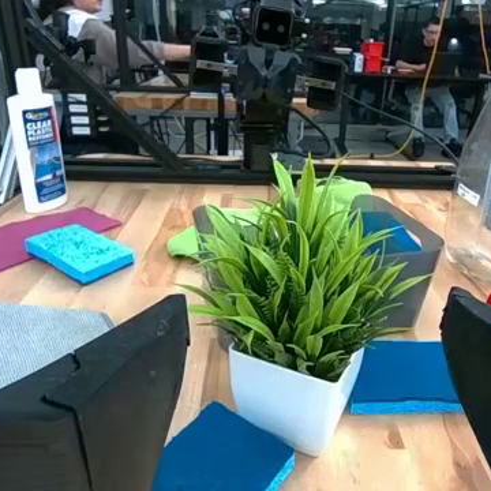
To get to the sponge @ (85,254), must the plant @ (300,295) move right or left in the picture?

left

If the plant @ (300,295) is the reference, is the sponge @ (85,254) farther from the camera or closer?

farther

